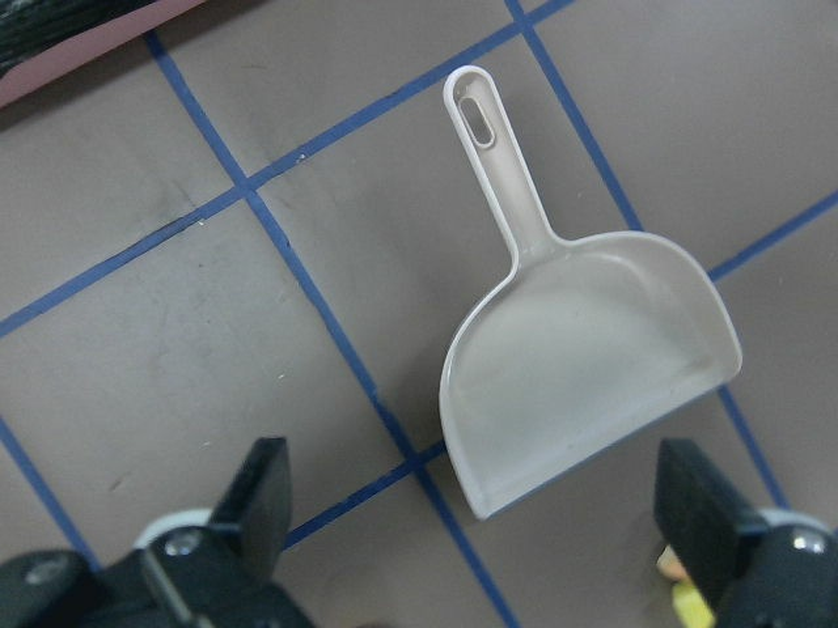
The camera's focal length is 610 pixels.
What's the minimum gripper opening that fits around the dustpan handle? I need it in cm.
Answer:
3.5
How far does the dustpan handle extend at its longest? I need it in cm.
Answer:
14.3
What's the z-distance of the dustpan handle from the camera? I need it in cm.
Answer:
43.2
